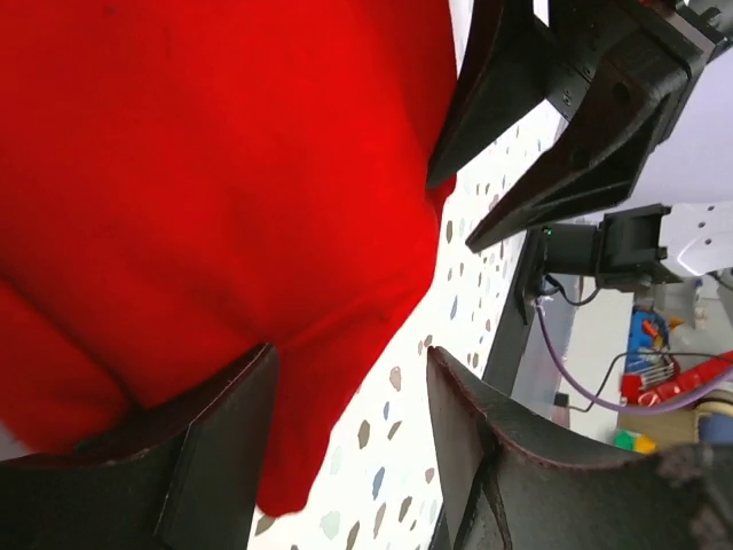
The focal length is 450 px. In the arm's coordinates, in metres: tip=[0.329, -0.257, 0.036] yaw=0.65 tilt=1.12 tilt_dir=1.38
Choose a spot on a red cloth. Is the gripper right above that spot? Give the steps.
Red cloth: at (214, 159)
Going straight down, the gripper lands at: (290, 338)
Error right in the picture ≈ -0.030 m
Error up in the picture ≈ 0.061 m
Picture right, in the arm's axes = (cos(yaw), sin(yaw)) = (cos(0.65), sin(0.65)) = (0.796, 0.605)
Picture up, in the arm's axes = (-sin(yaw), cos(yaw)) = (-0.605, 0.796)
Move = error right × picture right + error up × picture up = -0.030 × (0.796, 0.605) + 0.061 × (-0.605, 0.796) = (-0.061, 0.030) m
New position = tip + move = (0.329, -0.257) + (-0.061, 0.030) = (0.268, -0.227) m
Distance to move = √((-0.061)² + 0.030²) = 0.068 m
Lined up (within 0.02 m)? 0.068 ≥ 0.02, so no
